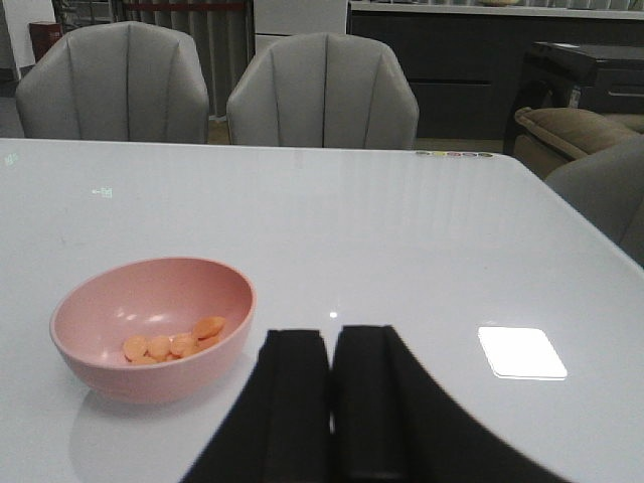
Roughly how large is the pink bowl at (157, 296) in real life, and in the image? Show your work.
Real size ≈ 12.5 cm
Edge pixels: (50, 330), (248, 330)
Size in pixels = 248 - 50 = 198 px
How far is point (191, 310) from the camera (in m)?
0.407
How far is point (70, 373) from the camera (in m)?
0.366
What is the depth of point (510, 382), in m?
0.375
